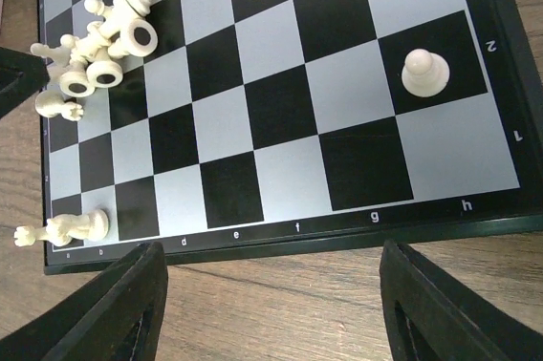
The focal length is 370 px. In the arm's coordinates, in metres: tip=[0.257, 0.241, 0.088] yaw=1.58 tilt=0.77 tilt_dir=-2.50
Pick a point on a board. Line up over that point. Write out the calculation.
Board: pixel (270, 134)
Where the gripper would land: (347, 240)
Offset right in the image ≈ -0.033 m
Offset up in the image ≈ 0.044 m
Image right, in the arm's axes = (cos(yaw), sin(yaw)) = (cos(1.58), sin(1.58)) = (-0.009, 1.000)
Image up, in the arm's axes = (-sin(yaw), cos(yaw)) = (-1.000, -0.009)
Move = offset right * image right + offset up * image up = -0.033 * (-0.009, 1.000) + 0.044 * (-1.000, -0.009) = (-0.044, -0.033) m
New position = tip + move = (0.257, 0.241) + (-0.044, -0.033) = (0.213, 0.208) m
Length of the move = sqrt((-0.044)^2 + (-0.033)^2) = 0.055 m
Already lined up (within 0.02 m)? 0.055 >= 0.02, so no
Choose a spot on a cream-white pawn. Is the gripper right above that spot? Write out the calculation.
Cream-white pawn: pixel (51, 105)
Where the gripper would land: (347, 240)
Offset right in the image ≈ -0.182 m
Offset up in the image ≈ 0.073 m
Image right, in the arm's axes = (cos(yaw), sin(yaw)) = (cos(1.58), sin(1.58)) = (-0.009, 1.000)
Image up, in the arm's axes = (-sin(yaw), cos(yaw)) = (-1.000, -0.009)
Move = offset right * image right + offset up * image up = -0.182 * (-0.009, 1.000) + 0.073 * (-1.000, -0.009) = (-0.071, -0.183) m
New position = tip + move = (0.257, 0.241) + (-0.071, -0.183) = (0.186, 0.058) m
Length of the move = sqrt((-0.071)^2 + (-0.183)^2) = 0.196 m
Lined up (within 0.02 m)? 0.196 >= 0.02, so no
